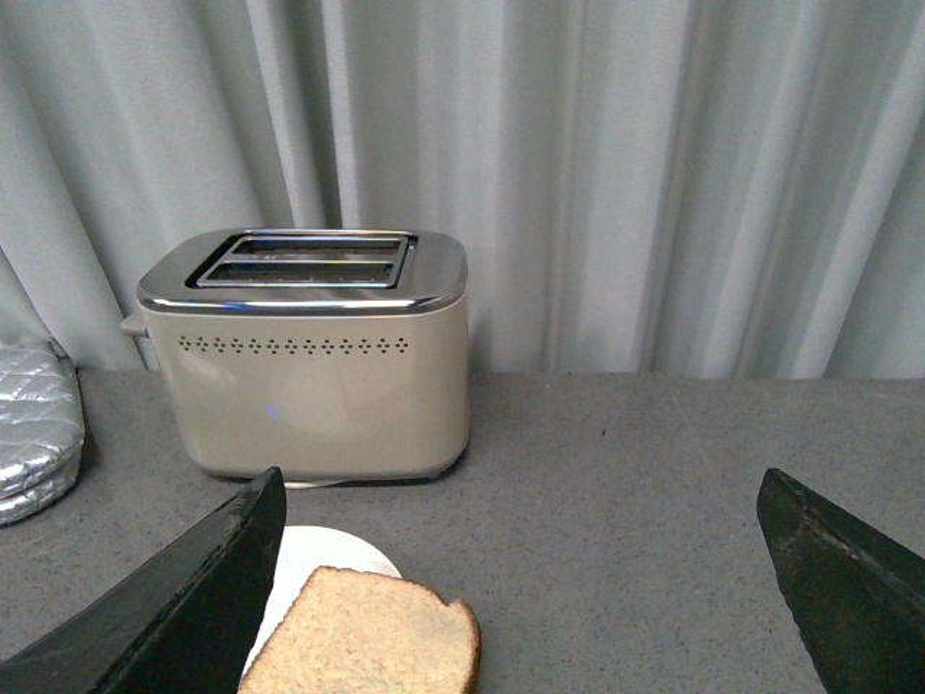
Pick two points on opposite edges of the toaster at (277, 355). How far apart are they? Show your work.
Real span: about 23.8 cm
Opposite edges: (156, 355), (467, 355)
Span in the image = 467 - 156 = 311 px
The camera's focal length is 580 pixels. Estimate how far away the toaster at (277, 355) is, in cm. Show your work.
Distance = focal length * real span / span in the image = 580 * 23.8 / 311 = 44.4 cm
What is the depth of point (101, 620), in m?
0.06
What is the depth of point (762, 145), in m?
0.54
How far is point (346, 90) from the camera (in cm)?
52.0
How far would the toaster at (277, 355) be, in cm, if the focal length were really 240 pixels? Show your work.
Distance = focal length * real span / span in the image = 240 * 23.8 / 311 = 18.4 cm
